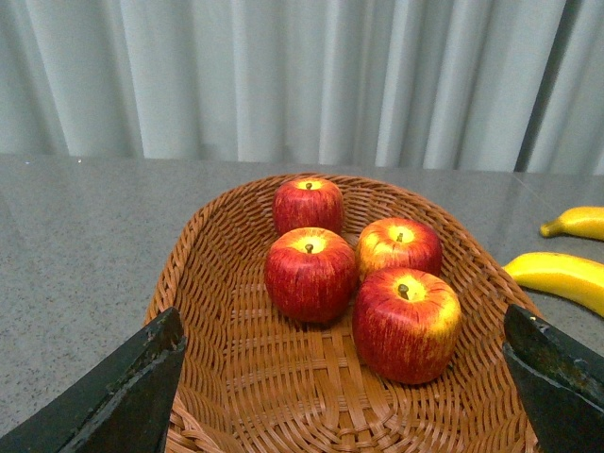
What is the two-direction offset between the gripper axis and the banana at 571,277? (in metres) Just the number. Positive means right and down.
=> (0.234, 0.134)
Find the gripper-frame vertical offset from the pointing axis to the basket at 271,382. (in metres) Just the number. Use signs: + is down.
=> 0.137
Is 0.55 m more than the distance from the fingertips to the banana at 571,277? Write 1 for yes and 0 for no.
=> 1
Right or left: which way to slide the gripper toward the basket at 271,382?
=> left
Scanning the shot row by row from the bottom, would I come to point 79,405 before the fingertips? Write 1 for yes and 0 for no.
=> 1
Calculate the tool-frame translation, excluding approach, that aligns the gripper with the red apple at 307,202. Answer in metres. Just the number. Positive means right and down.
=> (-0.004, 0.077)
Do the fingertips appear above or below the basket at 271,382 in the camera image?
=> above
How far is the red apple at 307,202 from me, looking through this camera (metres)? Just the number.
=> 0.339
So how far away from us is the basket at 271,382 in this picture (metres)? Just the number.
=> 0.243
